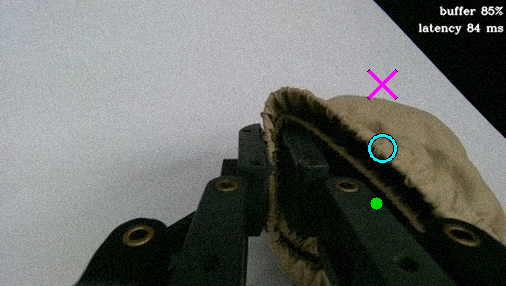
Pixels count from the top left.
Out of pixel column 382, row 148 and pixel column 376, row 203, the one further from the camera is pixel column 382, row 148.
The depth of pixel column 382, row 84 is 32.7 cm.
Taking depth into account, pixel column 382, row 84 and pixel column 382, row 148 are 27.9 cm apart.
